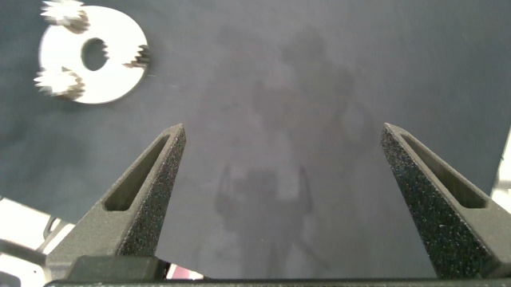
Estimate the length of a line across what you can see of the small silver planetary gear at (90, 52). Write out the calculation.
Real size: about 15.9 cm
Edge pixels: (39, 48), (148, 58)
Size in the image = sqrt((148 - 39)^2 + (58 - 48)^2) = 109 px
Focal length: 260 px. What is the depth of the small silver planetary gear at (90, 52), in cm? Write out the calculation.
Distance = focal length * real size / size in the image = 260 * 15.9 / 109 = 37.9 cm
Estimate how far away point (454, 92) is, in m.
0.371
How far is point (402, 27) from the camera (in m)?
0.377
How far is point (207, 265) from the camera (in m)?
0.349
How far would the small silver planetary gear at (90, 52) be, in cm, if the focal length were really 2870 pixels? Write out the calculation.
Distance = focal length * real size / size in the image = 2870 * 15.9 / 109 = 418.7 cm
